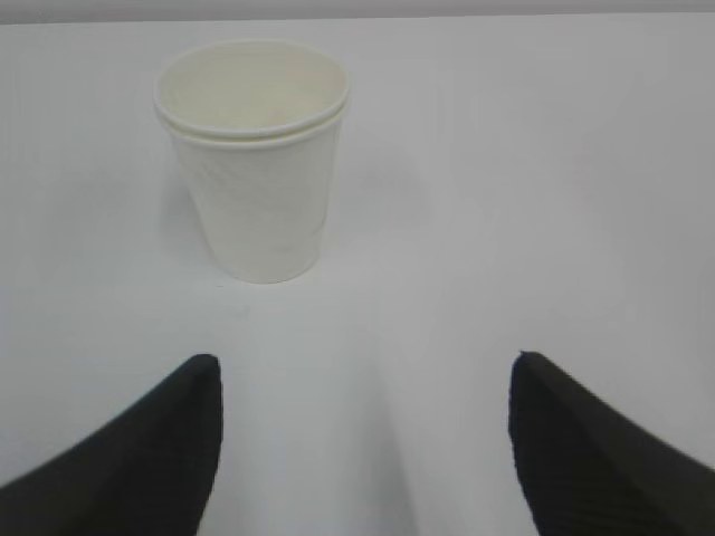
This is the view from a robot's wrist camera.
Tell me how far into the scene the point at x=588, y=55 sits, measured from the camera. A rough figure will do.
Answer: Approximately 43 cm
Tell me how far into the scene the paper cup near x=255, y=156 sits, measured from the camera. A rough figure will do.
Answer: Approximately 19 cm
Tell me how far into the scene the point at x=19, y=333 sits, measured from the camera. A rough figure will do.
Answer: Approximately 22 cm
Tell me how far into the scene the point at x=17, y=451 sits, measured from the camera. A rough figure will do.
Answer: Approximately 18 cm
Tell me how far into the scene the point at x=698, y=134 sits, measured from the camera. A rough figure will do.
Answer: Approximately 35 cm
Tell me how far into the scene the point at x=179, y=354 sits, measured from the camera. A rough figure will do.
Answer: Approximately 21 cm
